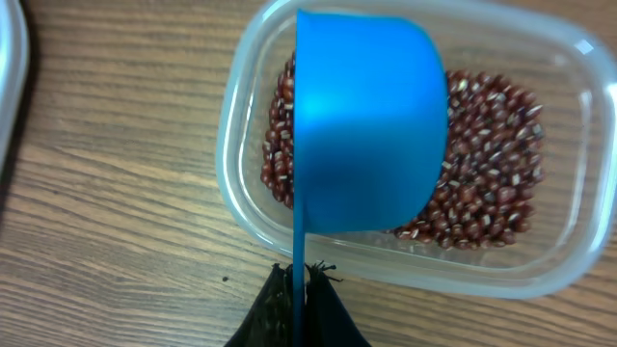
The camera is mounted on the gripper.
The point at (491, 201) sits 15.3 cm from the camera.
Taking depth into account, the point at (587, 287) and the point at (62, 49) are 36.4 cm apart.
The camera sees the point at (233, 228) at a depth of 19.6 cm.
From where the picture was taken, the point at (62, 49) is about 20.1 cm away.
